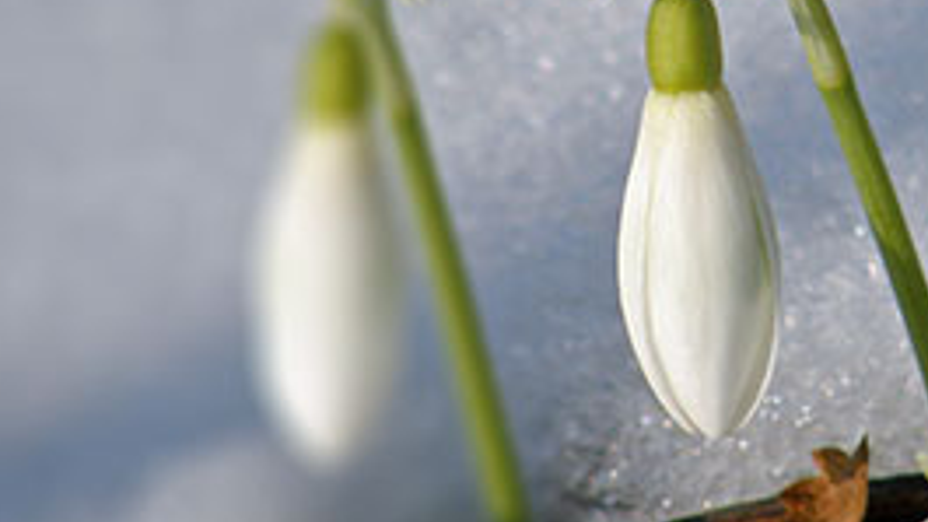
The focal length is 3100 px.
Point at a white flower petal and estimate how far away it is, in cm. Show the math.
Location: (327, 292)
Opposite edges: (323, 464), (334, 124)
Size in pixels = sqrt((334 - 323)^2 + (464 - 124)^2) = 340 px
Actual size ≈ 2.1 cm
Distance from the camera = focal length * actual size / size in pixels = 3100 * 2.1 / 340 = 19.1 cm
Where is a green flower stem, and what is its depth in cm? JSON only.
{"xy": [435, 236], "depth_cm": 23.7}
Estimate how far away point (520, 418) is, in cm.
25.7
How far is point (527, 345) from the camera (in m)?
0.25
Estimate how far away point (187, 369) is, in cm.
31.1
